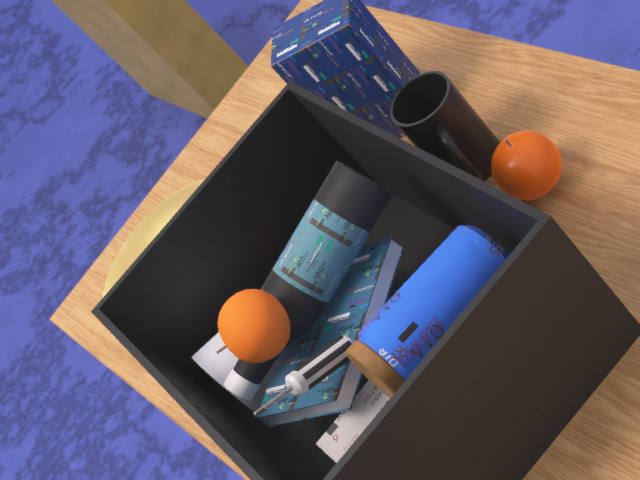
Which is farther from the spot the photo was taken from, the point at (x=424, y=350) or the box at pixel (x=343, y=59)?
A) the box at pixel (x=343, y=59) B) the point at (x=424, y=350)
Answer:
A) the box at pixel (x=343, y=59)
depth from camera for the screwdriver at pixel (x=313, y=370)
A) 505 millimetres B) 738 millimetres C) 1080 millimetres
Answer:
C) 1080 millimetres
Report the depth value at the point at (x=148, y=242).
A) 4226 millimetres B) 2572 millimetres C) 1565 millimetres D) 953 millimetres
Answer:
C) 1565 millimetres
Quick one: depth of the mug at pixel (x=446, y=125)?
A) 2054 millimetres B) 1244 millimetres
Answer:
B) 1244 millimetres
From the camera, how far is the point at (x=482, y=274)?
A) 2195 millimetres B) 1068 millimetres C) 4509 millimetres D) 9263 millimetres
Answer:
B) 1068 millimetres
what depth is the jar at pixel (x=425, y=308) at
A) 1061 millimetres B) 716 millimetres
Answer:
A) 1061 millimetres
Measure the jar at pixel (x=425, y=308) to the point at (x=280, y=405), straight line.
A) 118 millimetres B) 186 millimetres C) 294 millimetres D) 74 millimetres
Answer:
B) 186 millimetres
